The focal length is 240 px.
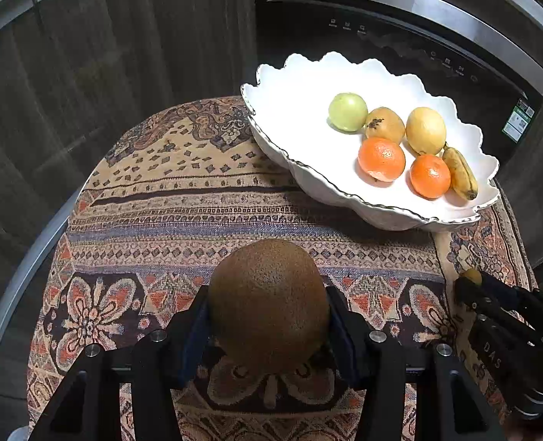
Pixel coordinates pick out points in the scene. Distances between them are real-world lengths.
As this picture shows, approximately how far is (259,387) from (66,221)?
25.7cm

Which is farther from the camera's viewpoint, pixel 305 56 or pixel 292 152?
pixel 305 56

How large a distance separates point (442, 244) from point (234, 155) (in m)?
0.232

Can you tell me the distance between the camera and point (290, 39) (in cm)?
38.9

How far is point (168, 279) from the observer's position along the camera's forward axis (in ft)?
0.555

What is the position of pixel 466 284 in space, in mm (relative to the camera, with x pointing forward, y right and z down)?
(144, 164, 51)

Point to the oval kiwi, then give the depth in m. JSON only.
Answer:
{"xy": [268, 302], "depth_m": 0.088}

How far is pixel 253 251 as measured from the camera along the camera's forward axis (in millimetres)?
100

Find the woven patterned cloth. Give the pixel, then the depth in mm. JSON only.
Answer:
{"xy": [178, 207], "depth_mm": 208}

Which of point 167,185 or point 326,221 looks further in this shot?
point 167,185

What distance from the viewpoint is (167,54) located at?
0.315m

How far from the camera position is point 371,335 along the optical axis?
0.071 meters

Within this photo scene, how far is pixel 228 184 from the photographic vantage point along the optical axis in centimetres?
22.5

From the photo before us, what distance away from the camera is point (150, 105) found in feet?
1.148

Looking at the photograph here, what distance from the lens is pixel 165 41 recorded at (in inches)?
11.52

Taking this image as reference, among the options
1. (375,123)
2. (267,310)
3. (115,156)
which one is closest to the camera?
(267,310)

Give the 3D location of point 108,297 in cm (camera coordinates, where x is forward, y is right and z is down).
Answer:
(15.5, -13.5, 6.2)

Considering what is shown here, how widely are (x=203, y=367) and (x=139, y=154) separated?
9.84 inches

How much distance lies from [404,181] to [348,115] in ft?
0.312
